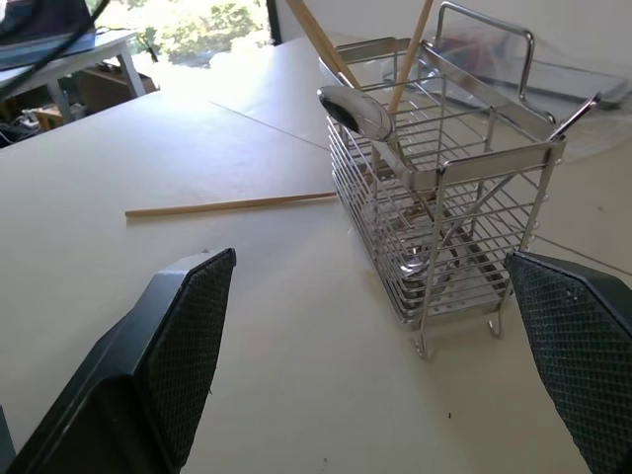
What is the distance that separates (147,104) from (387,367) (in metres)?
0.65

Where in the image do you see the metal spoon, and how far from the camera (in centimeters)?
(411, 267), 27.3 centimeters

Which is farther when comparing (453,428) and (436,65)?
(436,65)

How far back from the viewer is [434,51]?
0.29 meters

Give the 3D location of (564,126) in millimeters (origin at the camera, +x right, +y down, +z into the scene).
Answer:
(121, -53, 183)

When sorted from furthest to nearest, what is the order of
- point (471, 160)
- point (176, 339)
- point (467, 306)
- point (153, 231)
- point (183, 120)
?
1. point (183, 120)
2. point (153, 231)
3. point (467, 306)
4. point (471, 160)
5. point (176, 339)

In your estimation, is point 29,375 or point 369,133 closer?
point 369,133

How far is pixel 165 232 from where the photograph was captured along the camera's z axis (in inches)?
15.84

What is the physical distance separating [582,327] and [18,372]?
364 millimetres

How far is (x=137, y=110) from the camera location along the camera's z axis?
2.245 feet

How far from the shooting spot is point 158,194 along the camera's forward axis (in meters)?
0.46

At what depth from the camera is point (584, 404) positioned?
7.1 cm

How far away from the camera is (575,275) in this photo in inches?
2.97

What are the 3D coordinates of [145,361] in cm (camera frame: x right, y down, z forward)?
(-2.5, 1.9, 5.9)

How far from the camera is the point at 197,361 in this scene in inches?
2.97

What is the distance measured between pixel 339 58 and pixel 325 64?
0.038 feet

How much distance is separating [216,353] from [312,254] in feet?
0.86

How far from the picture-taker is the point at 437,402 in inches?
9.01
